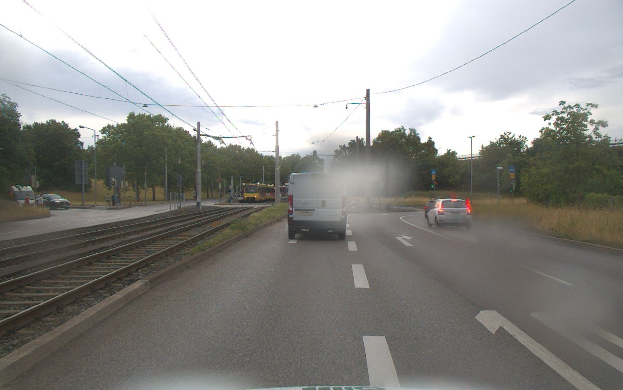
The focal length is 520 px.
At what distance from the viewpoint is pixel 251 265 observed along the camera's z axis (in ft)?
37.5

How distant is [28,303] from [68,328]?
3.28 meters

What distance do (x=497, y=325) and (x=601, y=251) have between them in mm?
11047

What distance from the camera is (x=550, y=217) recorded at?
22.4m

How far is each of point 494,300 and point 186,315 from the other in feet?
14.9

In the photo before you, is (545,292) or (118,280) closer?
(545,292)

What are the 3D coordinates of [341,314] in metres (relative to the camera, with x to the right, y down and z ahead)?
(0.33, 1.53, 6.92)

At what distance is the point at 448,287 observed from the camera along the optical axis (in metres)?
8.94

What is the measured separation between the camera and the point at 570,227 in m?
19.6

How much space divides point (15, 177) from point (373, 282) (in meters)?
37.3

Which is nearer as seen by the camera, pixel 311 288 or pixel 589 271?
pixel 311 288

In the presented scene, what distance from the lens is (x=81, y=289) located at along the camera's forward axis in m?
9.35

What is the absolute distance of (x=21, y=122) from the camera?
40448 millimetres

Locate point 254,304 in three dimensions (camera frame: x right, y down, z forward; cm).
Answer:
(-87, 151, 735)

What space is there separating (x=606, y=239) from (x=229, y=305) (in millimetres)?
13815

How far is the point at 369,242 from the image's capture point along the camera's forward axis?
17.5m

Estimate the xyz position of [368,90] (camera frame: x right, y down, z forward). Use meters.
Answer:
(5.31, -9.98, 54.08)

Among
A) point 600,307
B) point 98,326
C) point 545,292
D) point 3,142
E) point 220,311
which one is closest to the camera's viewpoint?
point 98,326

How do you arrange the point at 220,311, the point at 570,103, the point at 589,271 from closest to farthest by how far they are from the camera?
1. the point at 220,311
2. the point at 589,271
3. the point at 570,103

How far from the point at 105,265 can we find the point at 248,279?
4.81 meters

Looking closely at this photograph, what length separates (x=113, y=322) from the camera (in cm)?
615

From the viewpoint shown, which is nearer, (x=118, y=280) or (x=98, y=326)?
(x=98, y=326)

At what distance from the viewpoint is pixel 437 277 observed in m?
10.1
